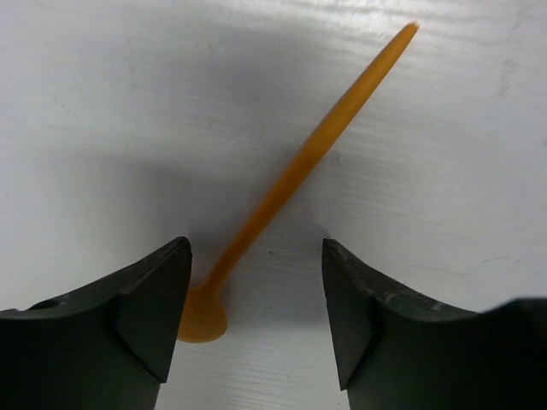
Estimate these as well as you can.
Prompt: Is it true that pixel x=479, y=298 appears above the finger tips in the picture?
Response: no

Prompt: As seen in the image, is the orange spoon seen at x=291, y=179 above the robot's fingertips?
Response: yes

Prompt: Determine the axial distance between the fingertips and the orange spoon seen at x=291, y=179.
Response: 14 mm

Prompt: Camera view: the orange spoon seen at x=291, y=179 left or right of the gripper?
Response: right

